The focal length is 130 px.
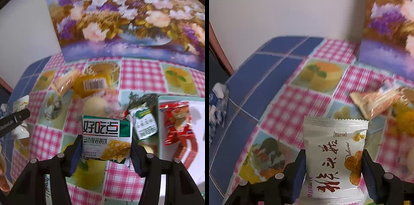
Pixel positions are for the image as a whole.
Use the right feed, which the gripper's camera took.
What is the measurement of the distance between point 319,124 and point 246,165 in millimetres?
209

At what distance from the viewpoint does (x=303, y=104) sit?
27.0 cm

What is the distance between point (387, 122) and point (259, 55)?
504mm

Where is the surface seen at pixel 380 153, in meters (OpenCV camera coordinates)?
(0.119, 0.087, 0.178)

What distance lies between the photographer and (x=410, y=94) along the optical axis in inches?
9.06

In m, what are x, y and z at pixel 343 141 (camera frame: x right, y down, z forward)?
(0.028, 0.034, 0.105)

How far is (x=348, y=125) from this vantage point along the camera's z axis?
11.3cm

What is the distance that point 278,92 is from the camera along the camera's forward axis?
0.308 metres

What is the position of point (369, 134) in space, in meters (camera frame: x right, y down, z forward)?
(0.105, 0.058, 0.203)

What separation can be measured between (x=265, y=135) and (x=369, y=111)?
21.4 cm

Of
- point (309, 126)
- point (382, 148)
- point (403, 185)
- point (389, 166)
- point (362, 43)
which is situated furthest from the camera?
point (362, 43)

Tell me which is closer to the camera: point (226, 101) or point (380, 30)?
point (380, 30)

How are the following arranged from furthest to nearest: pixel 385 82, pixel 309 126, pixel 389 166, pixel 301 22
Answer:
pixel 301 22 > pixel 385 82 > pixel 389 166 > pixel 309 126

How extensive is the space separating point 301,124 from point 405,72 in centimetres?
28.9

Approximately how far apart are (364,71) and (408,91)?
126 mm

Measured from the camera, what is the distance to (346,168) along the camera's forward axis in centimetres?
9.1

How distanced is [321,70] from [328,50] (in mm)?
100

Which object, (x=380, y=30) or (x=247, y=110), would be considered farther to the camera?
(x=247, y=110)

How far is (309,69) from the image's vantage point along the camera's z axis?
33.5 cm

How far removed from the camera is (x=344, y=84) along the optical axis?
0.280m

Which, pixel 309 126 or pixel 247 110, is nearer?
pixel 309 126

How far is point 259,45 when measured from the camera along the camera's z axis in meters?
0.667

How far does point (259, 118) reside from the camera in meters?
0.276
